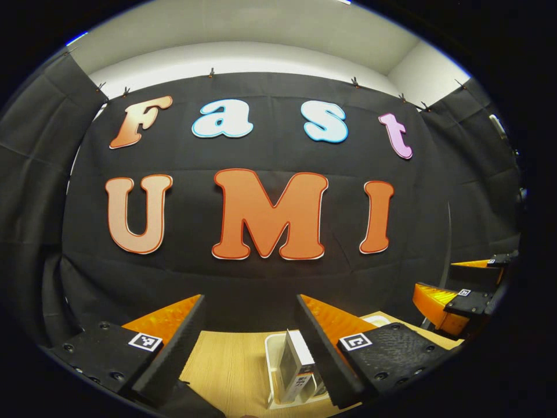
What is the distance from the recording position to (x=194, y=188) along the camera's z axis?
0.566 m

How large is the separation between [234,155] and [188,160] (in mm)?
163

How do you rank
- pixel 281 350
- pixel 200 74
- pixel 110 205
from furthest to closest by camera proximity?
1. pixel 200 74
2. pixel 110 205
3. pixel 281 350

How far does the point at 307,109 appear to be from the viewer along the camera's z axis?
2.195 ft

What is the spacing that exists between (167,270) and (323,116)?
90.8 cm

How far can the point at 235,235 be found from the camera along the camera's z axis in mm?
572

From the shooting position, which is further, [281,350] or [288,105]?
[288,105]

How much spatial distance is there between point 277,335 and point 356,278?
1.403 feet

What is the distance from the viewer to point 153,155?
1.801 ft

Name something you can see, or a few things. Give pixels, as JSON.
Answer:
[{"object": "desk", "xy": [225, 366]}, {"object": "light ceiling", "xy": [255, 29]}]

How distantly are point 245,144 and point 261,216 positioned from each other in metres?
0.295

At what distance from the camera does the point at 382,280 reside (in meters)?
0.693

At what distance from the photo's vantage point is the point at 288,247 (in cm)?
59.9

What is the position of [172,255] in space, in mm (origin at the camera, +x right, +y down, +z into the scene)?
(-354, 182, 537)

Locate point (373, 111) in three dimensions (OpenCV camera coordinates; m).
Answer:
(0.525, -0.570, 0.759)

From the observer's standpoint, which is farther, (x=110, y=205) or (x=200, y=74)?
(x=200, y=74)

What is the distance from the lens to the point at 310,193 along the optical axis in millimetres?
626

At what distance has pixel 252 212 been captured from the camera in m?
0.585
